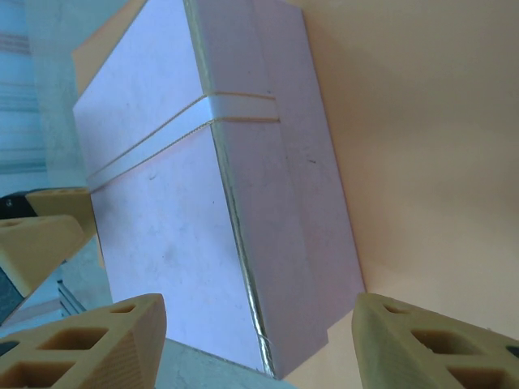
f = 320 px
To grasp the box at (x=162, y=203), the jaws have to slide left.
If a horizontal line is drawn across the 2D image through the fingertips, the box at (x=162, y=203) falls above it.
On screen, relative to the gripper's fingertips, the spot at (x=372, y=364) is lower.
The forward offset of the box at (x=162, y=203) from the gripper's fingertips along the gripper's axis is 5.5 centimeters.
